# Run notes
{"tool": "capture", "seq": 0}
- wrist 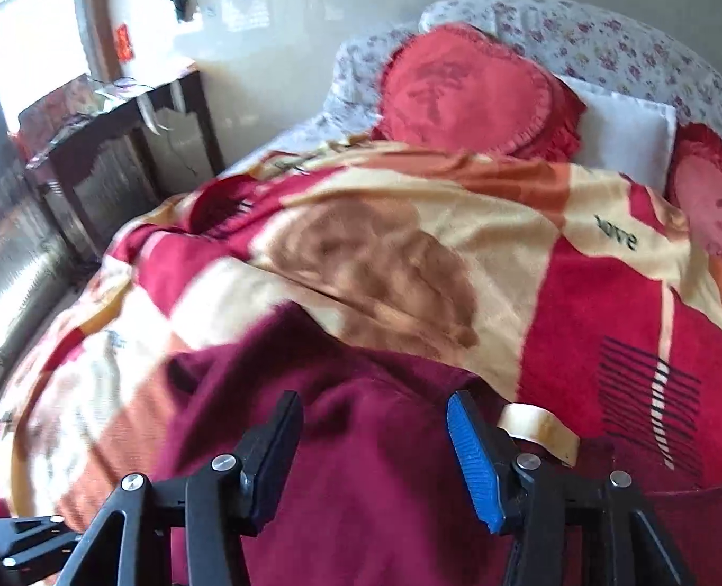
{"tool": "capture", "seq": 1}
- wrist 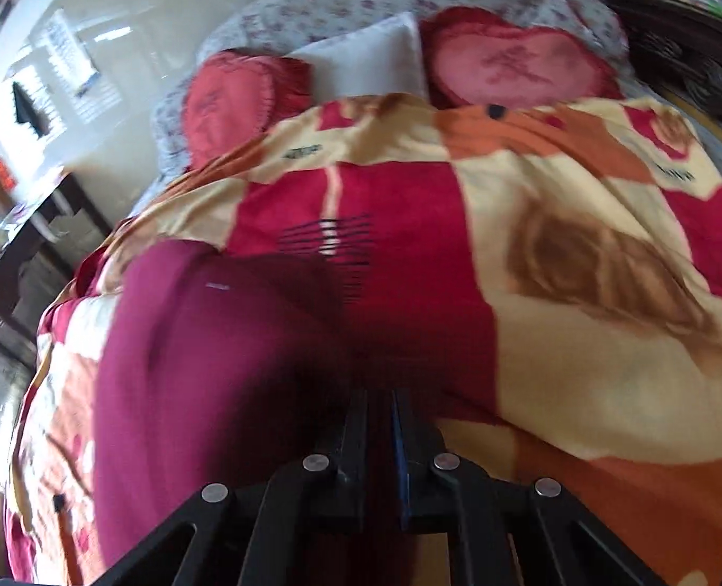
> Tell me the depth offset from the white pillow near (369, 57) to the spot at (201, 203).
-14.0 centimetres
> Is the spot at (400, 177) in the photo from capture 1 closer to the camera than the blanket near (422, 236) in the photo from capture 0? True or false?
false
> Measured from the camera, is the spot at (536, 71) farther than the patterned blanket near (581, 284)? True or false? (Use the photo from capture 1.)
true
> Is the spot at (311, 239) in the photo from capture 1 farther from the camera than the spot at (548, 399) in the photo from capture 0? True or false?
true
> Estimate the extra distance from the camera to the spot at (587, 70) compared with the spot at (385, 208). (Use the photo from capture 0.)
16.1 centimetres
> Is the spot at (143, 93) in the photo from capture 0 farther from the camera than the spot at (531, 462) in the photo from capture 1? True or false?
true
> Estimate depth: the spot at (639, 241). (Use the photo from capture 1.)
21.1 centimetres
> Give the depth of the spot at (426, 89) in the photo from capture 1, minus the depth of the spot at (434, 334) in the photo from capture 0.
37.4 centimetres
